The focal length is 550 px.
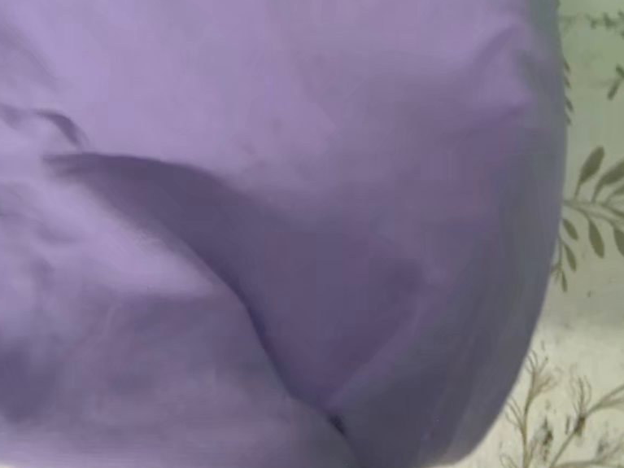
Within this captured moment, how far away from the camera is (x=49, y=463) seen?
197mm

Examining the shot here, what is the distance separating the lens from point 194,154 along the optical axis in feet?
0.604

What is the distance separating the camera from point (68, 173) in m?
0.186

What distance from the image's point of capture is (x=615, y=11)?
0.602 feet

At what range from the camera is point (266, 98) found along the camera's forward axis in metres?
0.184

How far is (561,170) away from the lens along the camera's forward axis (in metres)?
0.183

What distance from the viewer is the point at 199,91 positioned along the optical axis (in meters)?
0.182

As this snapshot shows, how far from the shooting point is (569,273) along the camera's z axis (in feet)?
0.595

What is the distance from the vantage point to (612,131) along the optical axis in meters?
0.182
